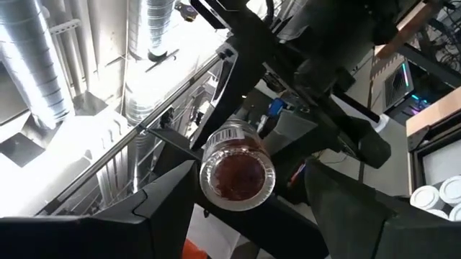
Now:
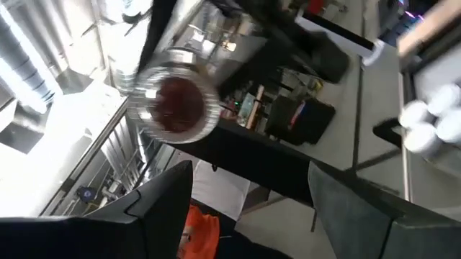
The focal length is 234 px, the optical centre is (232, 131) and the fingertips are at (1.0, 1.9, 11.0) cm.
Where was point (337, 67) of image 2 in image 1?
[374, 150]
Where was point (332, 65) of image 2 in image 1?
[370, 148]
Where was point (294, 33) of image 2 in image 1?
[336, 115]
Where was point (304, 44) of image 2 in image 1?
[346, 126]
